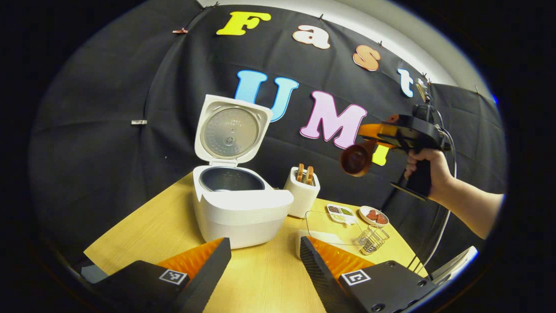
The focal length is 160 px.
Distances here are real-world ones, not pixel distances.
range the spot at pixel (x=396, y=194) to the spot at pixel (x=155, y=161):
1439 mm
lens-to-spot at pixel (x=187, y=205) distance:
471 mm
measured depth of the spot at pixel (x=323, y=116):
816 mm
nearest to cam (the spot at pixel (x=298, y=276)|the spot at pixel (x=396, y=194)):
the spot at pixel (x=298, y=276)
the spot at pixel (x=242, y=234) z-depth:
312 mm
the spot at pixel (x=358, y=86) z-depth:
773 mm
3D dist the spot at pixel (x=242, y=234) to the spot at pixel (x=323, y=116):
747 mm
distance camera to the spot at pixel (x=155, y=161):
718 mm
